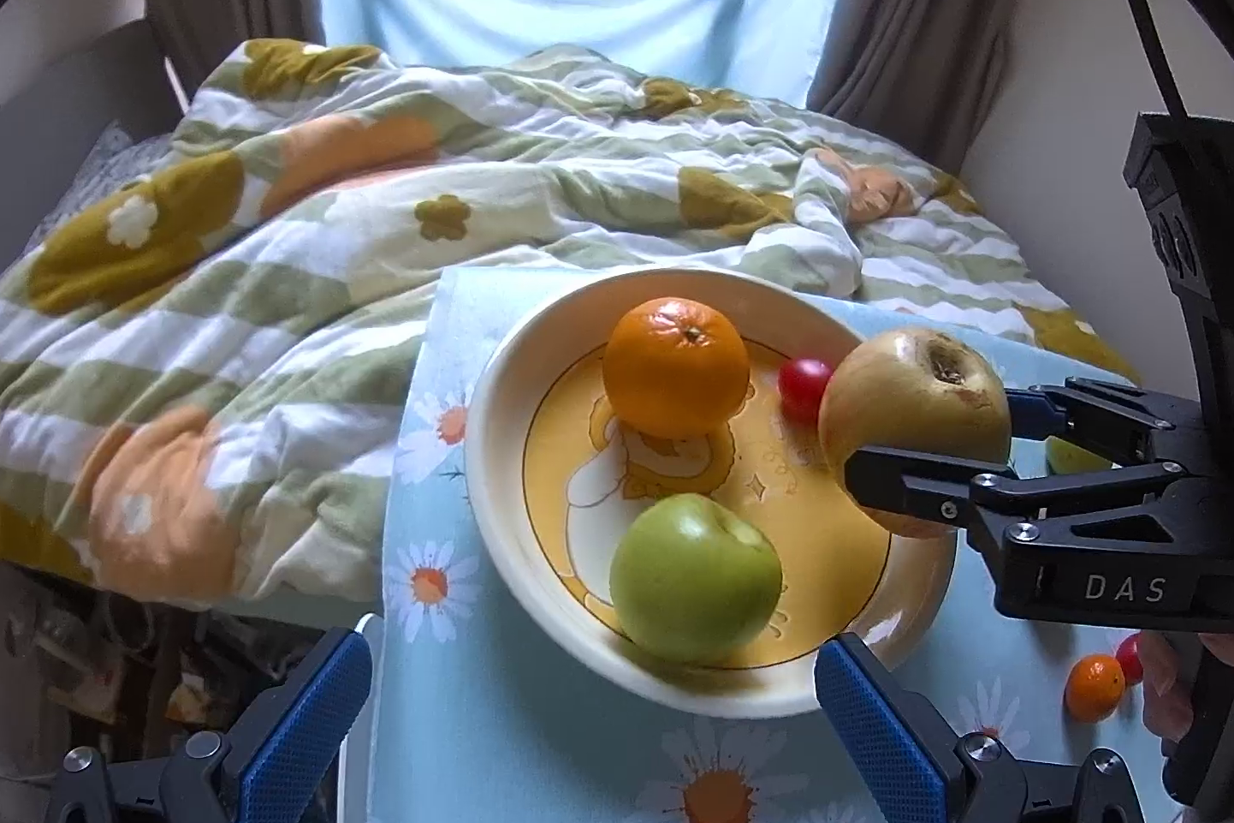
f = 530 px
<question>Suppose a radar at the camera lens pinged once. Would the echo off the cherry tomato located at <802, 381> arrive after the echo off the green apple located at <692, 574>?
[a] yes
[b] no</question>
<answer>a</answer>
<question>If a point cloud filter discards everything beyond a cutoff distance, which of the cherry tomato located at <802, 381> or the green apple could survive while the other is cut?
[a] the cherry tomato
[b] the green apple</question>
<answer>b</answer>
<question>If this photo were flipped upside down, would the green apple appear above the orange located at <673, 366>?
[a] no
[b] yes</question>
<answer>b</answer>
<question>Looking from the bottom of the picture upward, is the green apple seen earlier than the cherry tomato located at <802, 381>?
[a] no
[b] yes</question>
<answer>b</answer>
